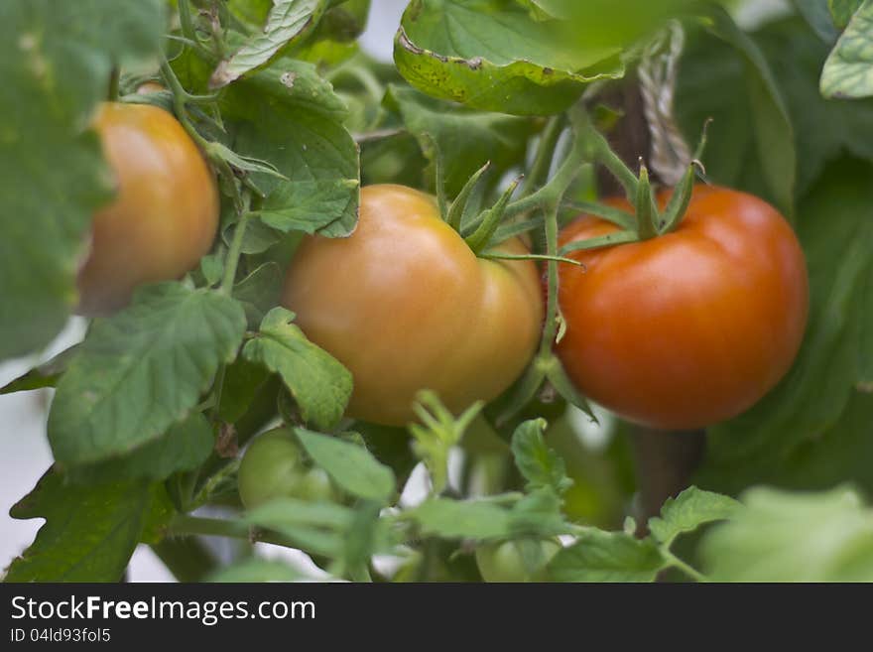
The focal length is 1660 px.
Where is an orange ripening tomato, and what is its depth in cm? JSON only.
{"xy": [414, 308], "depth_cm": 45.4}
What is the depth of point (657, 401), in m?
0.504
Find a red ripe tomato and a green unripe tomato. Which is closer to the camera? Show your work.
Red ripe tomato: at (685, 313), depth ≈ 48.9 cm
Green unripe tomato: at (280, 471), depth ≈ 42.8 cm
Comparison: 42.8 < 48.9
Answer: green unripe tomato
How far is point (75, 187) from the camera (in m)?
0.366
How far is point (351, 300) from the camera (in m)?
0.452
